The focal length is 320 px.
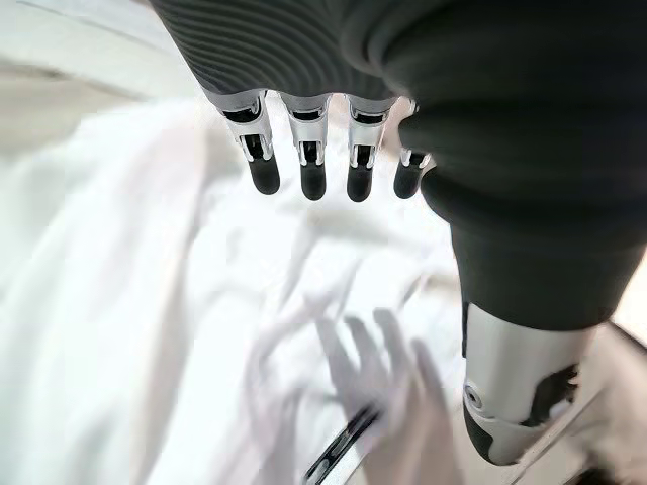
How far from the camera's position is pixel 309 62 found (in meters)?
0.073

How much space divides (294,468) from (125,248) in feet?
0.529

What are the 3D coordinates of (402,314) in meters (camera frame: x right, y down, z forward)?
(0.057, 0.045, 0.261)

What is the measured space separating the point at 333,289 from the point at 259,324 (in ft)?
0.241

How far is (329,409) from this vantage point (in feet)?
0.636

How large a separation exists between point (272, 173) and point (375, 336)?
5.74 inches

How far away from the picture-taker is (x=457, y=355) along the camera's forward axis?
0.258 metres

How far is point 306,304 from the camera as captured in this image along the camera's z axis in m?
0.226

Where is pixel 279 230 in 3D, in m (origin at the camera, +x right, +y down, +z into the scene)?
(-0.047, -0.026, 0.272)

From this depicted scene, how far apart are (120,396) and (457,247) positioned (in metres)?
0.159

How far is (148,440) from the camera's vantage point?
0.461ft

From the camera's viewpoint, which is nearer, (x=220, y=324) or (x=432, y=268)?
(x=220, y=324)

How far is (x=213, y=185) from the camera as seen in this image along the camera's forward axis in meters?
0.284

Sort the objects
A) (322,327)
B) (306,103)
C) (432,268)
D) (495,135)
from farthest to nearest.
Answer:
(432,268)
(322,327)
(306,103)
(495,135)

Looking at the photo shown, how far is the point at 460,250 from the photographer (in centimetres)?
6.9

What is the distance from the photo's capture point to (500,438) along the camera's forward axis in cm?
8.6

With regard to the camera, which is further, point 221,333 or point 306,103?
point 221,333
